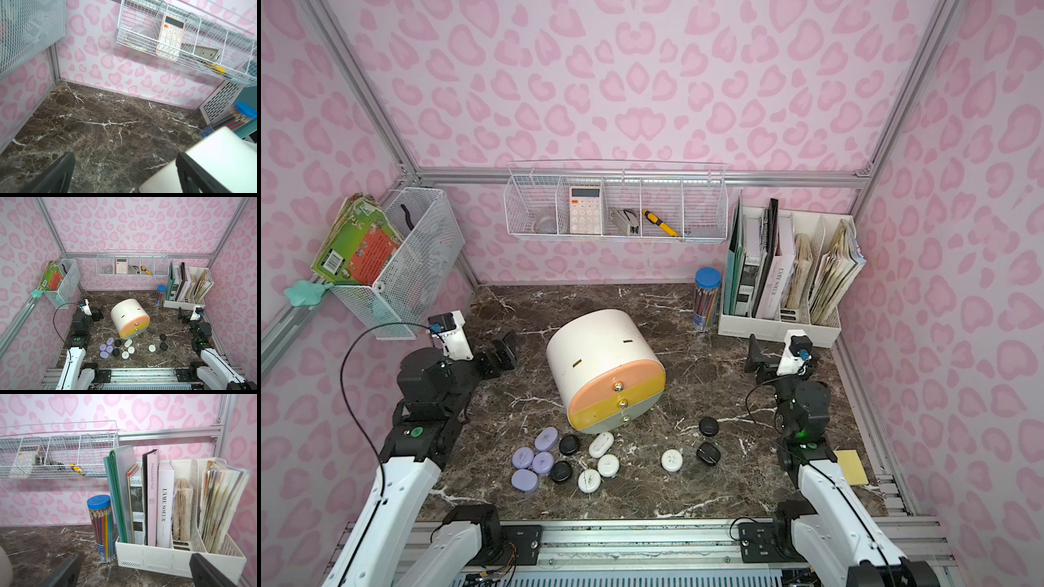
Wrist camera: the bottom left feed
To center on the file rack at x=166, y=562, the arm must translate right.
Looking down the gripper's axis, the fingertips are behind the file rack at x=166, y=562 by 6 inches.
